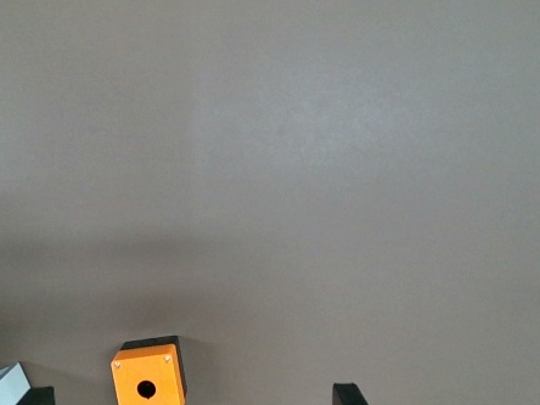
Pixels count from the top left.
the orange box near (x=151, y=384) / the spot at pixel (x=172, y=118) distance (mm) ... 321
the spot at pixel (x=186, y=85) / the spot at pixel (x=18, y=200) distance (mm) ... 255
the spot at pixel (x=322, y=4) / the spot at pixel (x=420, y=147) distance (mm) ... 206
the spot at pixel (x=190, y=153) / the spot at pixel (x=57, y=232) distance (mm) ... 196
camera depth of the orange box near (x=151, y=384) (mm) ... 541
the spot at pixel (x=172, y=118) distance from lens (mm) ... 569
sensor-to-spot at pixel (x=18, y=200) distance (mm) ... 564
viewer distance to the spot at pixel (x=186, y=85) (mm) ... 567
